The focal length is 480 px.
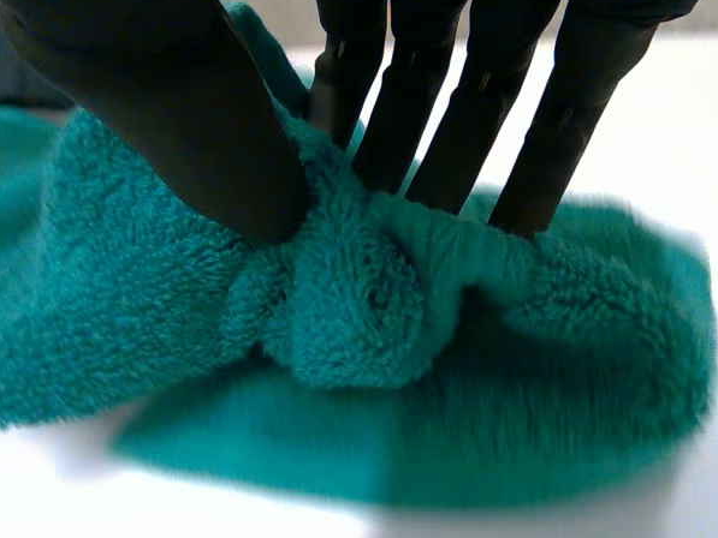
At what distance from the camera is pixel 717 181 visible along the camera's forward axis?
0.780 feet

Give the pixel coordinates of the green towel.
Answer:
(352, 299)

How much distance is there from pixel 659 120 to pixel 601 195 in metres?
0.125

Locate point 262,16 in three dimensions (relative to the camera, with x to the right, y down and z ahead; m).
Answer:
(-0.152, -0.402, 0.738)

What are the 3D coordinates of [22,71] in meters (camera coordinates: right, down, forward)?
(-0.298, -0.175, 0.411)

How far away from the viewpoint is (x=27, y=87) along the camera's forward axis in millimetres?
410

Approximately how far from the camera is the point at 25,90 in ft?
1.343

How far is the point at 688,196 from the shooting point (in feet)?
0.756

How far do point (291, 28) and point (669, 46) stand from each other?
51.7 centimetres

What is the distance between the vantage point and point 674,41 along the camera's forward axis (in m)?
0.516

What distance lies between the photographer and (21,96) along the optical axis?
0.410 metres

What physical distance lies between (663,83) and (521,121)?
0.145 meters

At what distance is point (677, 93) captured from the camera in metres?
0.360

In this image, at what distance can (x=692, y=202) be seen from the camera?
22.6 cm
